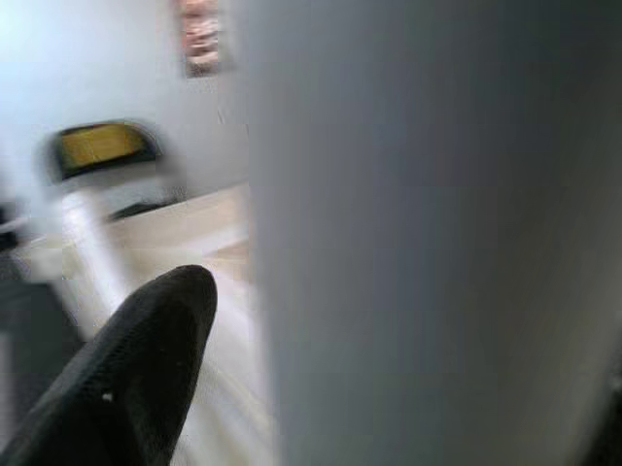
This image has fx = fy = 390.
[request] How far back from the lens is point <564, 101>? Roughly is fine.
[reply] In camera coordinates, point <564, 101> has a depth of 7 centimeters.
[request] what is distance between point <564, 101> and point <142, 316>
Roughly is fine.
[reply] A string stretched from point <564, 101> to point <142, 316> would measure 8 centimeters.
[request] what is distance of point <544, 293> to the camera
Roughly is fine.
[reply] Point <544, 293> has a depth from the camera of 8 centimeters.
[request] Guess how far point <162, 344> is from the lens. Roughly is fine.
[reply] The distance from the camera to point <162, 344> is 7 centimeters.
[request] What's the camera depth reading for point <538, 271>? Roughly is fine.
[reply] Measured from the camera, point <538, 271> is 8 centimeters away.
